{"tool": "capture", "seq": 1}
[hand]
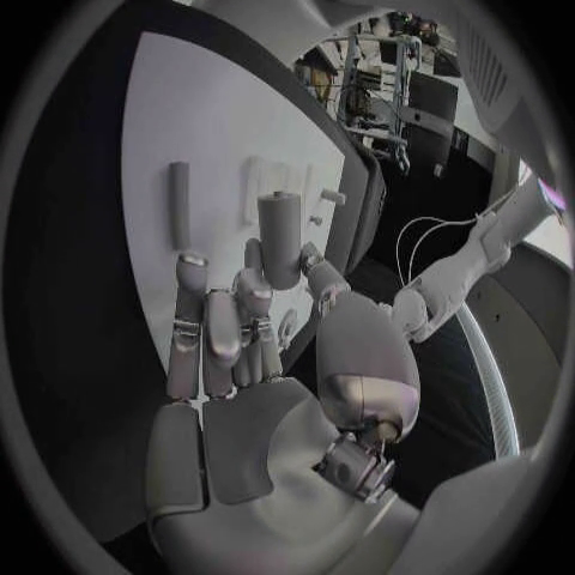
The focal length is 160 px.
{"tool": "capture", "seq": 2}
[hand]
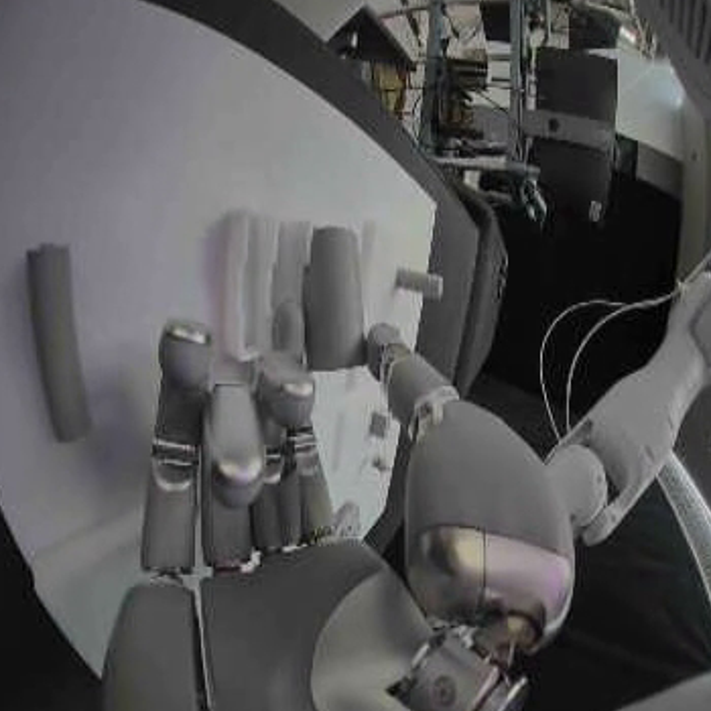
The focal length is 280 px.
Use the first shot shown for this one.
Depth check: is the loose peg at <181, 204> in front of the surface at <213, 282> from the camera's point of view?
Yep

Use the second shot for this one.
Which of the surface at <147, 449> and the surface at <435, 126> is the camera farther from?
The surface at <435, 126>

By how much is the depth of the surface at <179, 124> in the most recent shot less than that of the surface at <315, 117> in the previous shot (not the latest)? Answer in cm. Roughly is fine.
11 centimeters

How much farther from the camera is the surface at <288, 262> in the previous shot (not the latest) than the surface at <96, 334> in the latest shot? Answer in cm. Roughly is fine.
5 centimeters

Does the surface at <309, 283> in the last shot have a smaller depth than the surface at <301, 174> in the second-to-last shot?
Yep

